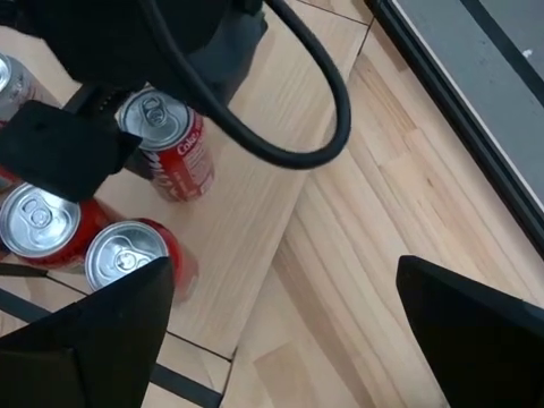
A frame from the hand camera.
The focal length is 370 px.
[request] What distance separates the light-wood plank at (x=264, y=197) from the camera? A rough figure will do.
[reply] 38 centimetres
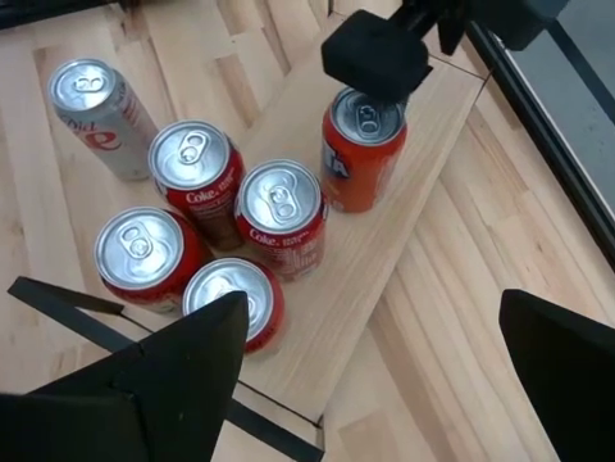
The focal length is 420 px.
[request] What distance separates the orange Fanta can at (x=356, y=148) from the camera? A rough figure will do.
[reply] 30 centimetres
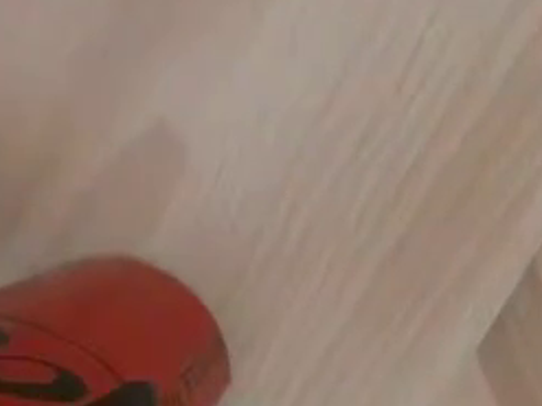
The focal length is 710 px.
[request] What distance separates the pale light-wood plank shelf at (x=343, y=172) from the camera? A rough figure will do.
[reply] 19 centimetres
